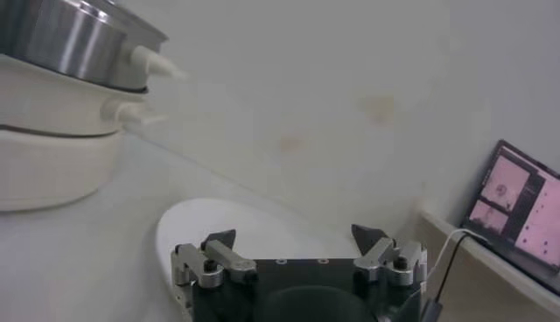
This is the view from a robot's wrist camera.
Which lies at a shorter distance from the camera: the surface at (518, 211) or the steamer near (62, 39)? the steamer near (62, 39)
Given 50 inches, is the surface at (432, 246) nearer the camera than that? yes
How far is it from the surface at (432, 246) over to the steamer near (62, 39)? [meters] 0.73 meters
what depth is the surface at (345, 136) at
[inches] 27 inches
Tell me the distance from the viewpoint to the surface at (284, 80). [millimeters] 649 millimeters
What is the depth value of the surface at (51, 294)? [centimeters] 23 centimeters
